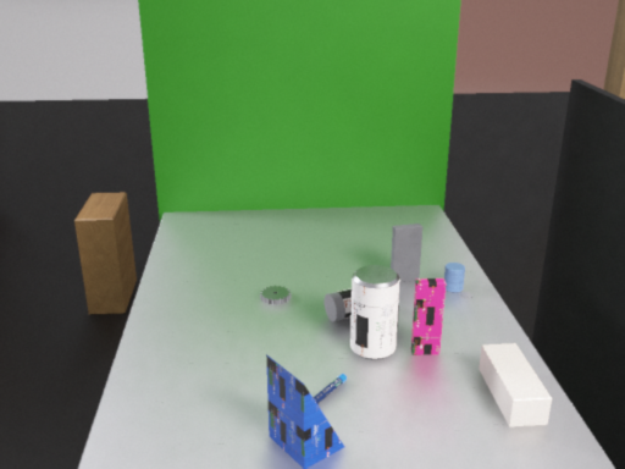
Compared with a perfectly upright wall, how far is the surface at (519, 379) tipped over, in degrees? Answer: 90 deg
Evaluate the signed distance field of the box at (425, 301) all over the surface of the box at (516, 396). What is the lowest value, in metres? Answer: 0.06 m
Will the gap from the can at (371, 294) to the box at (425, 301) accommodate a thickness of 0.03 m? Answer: no
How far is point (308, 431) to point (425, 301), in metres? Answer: 0.28 m
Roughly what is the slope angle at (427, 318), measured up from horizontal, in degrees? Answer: 90 deg
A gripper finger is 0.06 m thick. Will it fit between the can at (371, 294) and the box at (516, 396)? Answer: yes
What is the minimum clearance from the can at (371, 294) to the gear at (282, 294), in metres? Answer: 0.16 m
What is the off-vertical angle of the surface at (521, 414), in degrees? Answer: 0 deg
